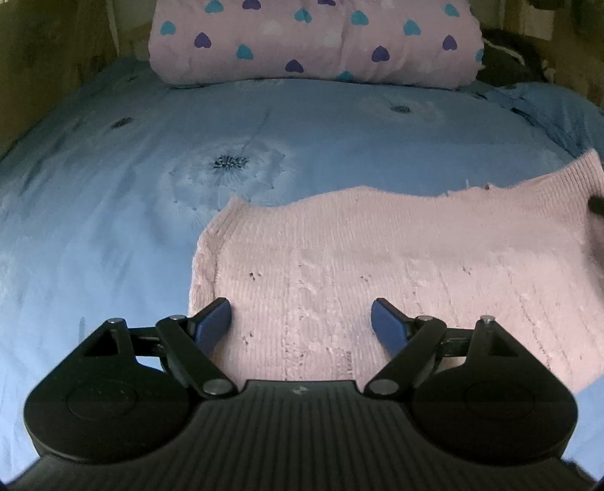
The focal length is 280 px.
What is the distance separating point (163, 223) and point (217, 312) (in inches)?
6.72

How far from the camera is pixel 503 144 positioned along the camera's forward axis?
0.396m

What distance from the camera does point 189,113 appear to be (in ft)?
1.608

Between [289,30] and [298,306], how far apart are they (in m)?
0.602

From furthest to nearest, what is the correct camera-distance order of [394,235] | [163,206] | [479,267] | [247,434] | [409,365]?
[163,206] → [394,235] → [479,267] → [409,365] → [247,434]

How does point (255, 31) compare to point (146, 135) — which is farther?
point (255, 31)

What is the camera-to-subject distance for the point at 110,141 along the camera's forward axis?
0.432 m

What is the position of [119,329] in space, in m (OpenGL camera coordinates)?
(-0.065, -0.033, -0.082)

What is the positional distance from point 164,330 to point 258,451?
0.063 metres

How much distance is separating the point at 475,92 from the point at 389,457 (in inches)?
36.14

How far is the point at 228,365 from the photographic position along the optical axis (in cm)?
13.1

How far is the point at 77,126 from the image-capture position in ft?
1.788

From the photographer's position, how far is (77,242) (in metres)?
0.246

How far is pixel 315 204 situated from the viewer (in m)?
0.252

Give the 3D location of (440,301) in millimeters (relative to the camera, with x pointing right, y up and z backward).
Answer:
(89, -41, -165)

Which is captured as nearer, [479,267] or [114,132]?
[479,267]

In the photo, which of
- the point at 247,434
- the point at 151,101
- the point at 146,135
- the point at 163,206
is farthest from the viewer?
the point at 151,101

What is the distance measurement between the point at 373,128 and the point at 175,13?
55.6cm

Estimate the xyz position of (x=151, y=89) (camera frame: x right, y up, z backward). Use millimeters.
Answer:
(-463, 453, -691)

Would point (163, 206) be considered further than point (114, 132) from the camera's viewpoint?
No

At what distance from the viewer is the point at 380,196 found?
0.261 metres

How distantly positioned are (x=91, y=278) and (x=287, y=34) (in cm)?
59.4

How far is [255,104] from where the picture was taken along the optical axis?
494 mm
